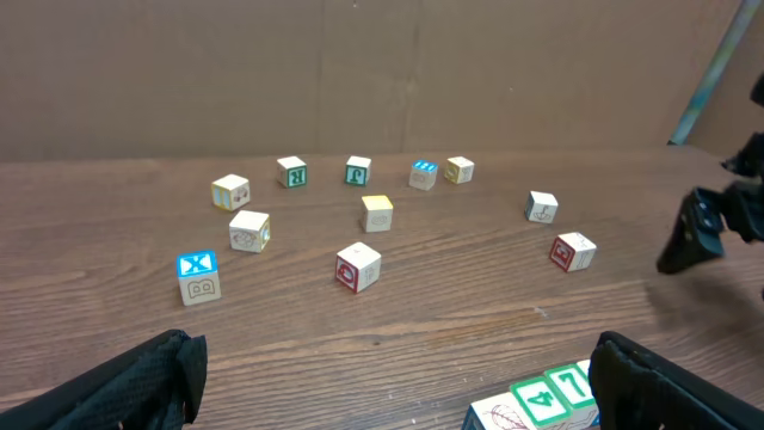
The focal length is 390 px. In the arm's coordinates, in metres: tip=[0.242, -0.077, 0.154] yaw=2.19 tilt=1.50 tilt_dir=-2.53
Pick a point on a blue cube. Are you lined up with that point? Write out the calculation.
Blue cube: pixel (198, 265)
Spot straight below the gripper: below the picture
Offset right in the picture ≈ -0.137 m
Offset up in the picture ≈ 0.190 m
Picture right, in the arm's axes = (cos(yaw), sin(yaw)) = (cos(2.19), sin(2.19)) = (-0.580, 0.814)
Picture up, in the arm's axes = (-sin(yaw), cos(yaw)) = (-0.814, -0.580)
Move = offset right · picture right + offset up · picture up = -0.137 · (-0.580, 0.814) + 0.190 · (-0.814, -0.580) = (-0.075, -0.222) m
New position = tip + move = (0.242, -0.077) + (-0.075, -0.222) = (0.167, -0.299) m
Length of the move = √((-0.075)² + (-0.222)²) = 0.234 m
Lined up (within 0.02 m)? 0.234 ≥ 0.02, so no
